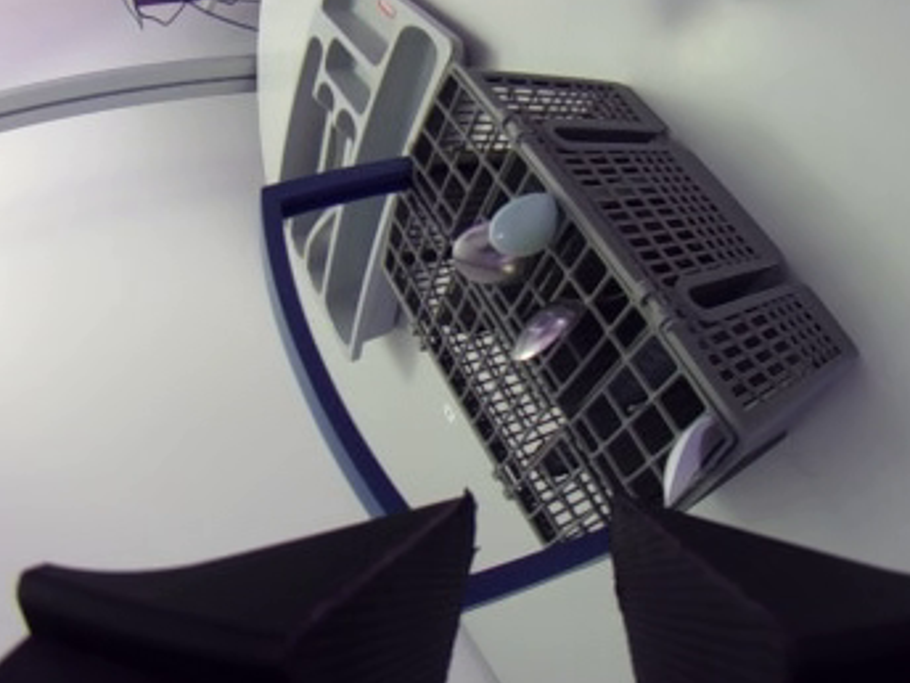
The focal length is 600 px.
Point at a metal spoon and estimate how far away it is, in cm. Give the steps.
Location: (551, 321)
Edges: (515, 359), (571, 303)
Span in pixels = sqrt((571 - 515)^2 + (359 - 303)^2) = 79 px
Real span ≈ 3.0 cm
Distance = focal length * real span / span in pixels = 600 * 3.0 / 79 = 22.8 cm
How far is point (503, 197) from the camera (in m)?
0.261
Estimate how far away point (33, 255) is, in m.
0.760
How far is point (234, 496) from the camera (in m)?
0.709
